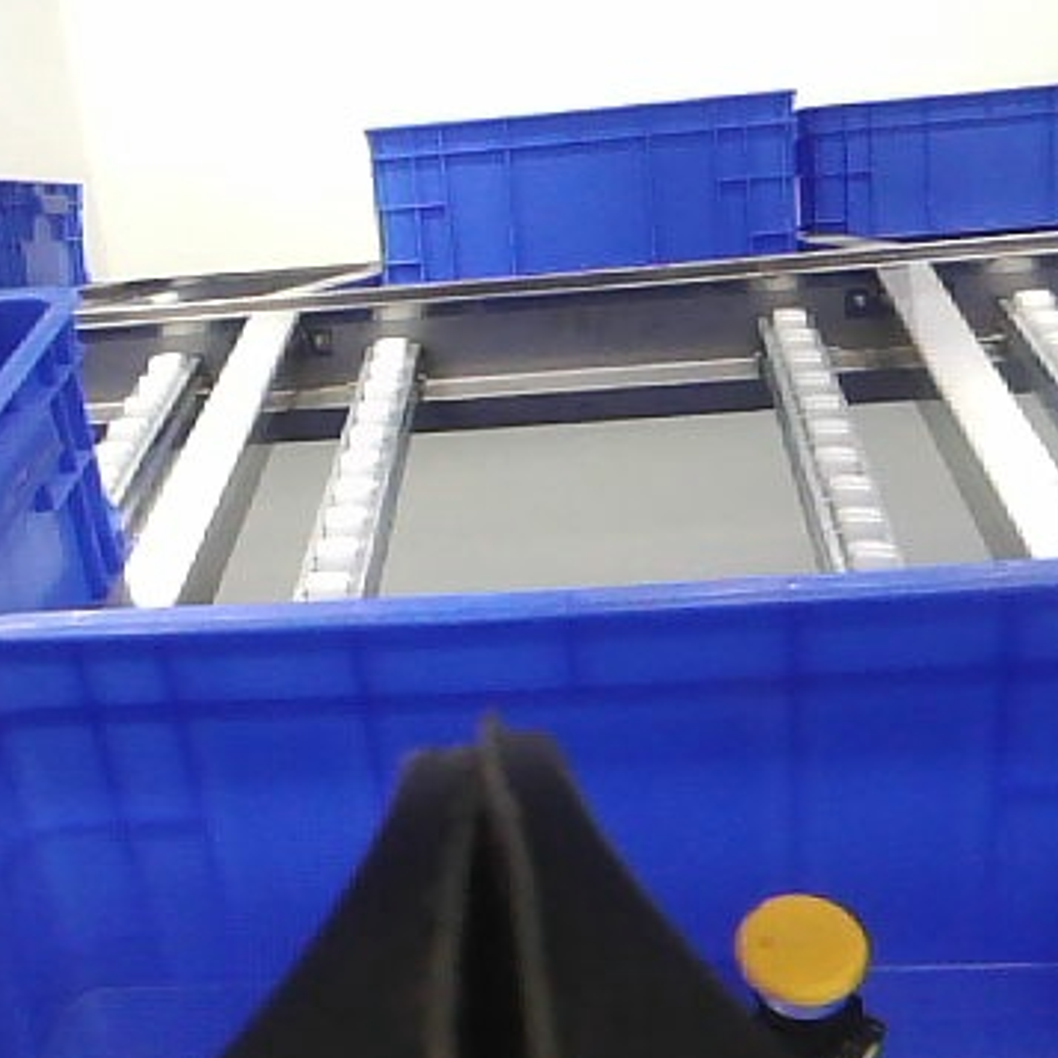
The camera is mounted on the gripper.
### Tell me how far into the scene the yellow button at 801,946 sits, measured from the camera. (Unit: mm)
About 436mm.

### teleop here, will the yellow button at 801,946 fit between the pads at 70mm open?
Yes.

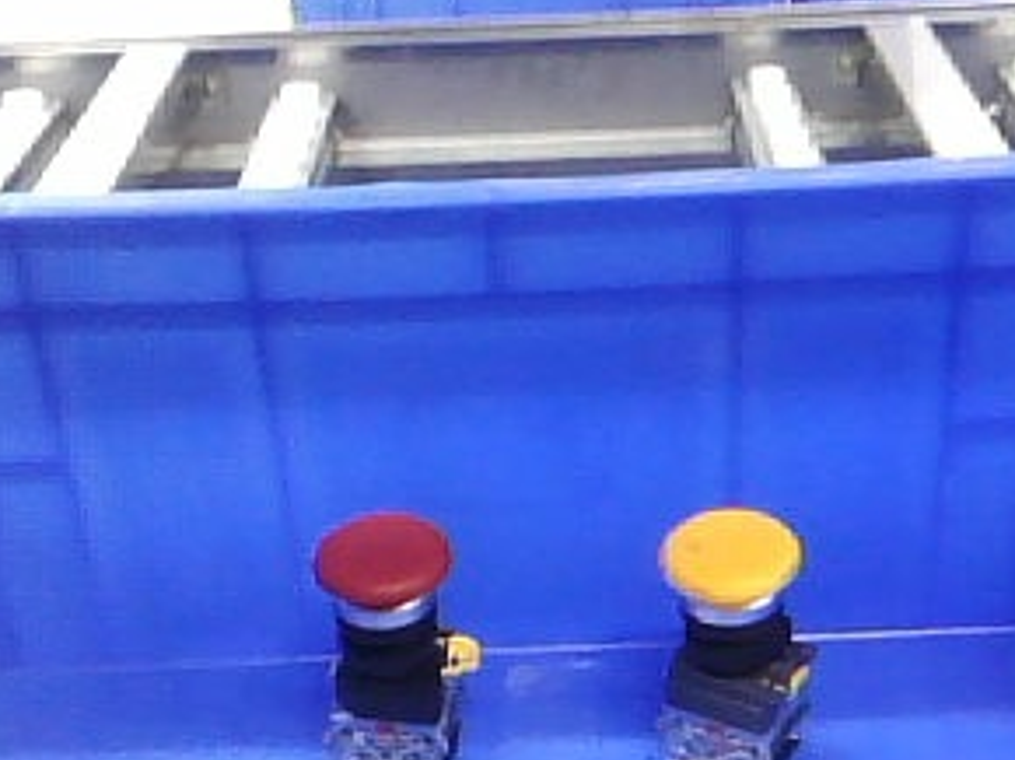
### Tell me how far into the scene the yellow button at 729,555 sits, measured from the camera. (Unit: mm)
About 474mm.

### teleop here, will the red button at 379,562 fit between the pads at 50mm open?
Yes.

